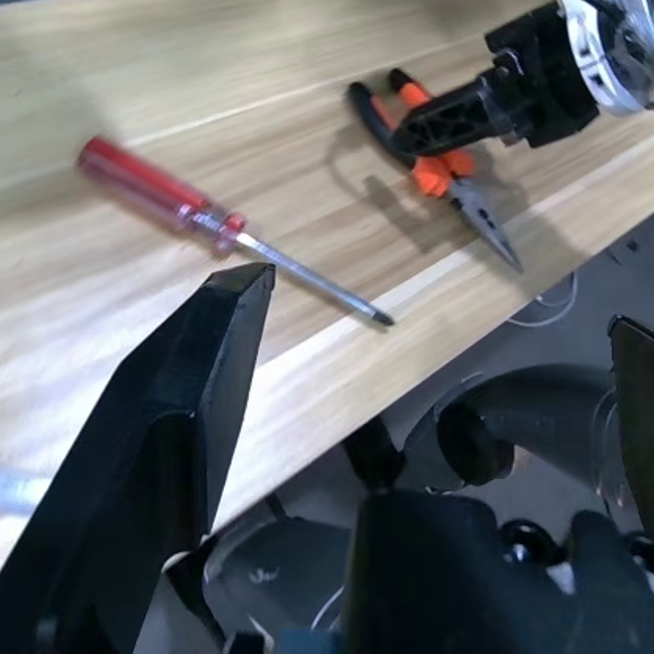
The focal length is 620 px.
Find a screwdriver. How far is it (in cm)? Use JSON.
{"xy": [149, 188], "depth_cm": 30.1}
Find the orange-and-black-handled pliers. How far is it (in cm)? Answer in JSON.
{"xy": [445, 176], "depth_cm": 38.5}
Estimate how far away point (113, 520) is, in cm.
7.0
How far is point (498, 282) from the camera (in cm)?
37.2
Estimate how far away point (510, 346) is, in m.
1.055
